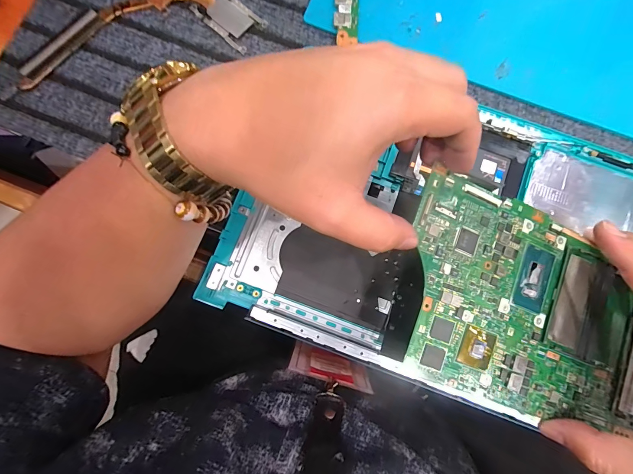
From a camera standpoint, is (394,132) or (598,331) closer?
(394,132)

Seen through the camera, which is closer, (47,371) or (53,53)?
(47,371)

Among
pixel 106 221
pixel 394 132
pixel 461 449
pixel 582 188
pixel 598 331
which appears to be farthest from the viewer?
pixel 461 449

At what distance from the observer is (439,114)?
5.89 inches

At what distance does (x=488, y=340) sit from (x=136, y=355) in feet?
1.403

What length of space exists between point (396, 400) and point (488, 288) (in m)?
0.211

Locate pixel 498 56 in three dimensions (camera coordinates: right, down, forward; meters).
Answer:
(0.162, -0.162, 0.276)

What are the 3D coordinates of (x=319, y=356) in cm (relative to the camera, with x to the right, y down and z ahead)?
(0.5, 14.4, 41.2)

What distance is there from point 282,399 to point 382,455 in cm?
9.9

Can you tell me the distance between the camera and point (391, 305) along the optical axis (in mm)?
255

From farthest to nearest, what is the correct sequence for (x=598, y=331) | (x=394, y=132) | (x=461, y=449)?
(x=461, y=449), (x=598, y=331), (x=394, y=132)

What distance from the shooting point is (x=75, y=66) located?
29.1 cm

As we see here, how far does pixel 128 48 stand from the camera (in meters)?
0.292

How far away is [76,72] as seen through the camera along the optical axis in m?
0.292

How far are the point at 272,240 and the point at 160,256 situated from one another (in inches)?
3.37

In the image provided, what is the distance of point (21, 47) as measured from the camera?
0.300 meters

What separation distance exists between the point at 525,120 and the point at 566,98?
0.047 m

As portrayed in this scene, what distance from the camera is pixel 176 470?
21.9 cm

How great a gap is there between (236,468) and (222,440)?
2.1 centimetres

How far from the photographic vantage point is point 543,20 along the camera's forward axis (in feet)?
0.914

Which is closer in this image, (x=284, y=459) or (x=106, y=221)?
(x=106, y=221)

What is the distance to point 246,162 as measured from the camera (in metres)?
0.150

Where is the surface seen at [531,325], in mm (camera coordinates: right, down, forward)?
(144, 59, 216)
